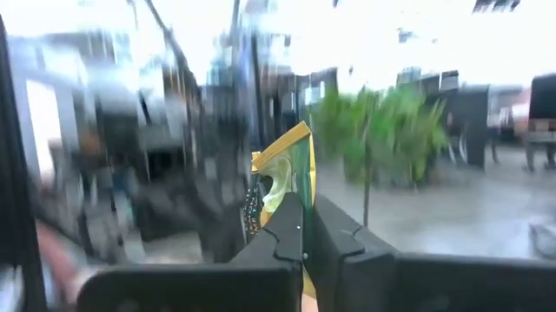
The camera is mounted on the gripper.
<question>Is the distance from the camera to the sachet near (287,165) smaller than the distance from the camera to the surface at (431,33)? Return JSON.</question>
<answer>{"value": true}</answer>
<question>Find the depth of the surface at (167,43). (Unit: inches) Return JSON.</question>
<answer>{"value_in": 131.7}</answer>
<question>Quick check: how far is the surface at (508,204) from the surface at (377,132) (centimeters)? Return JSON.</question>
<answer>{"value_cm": 428.3}</answer>
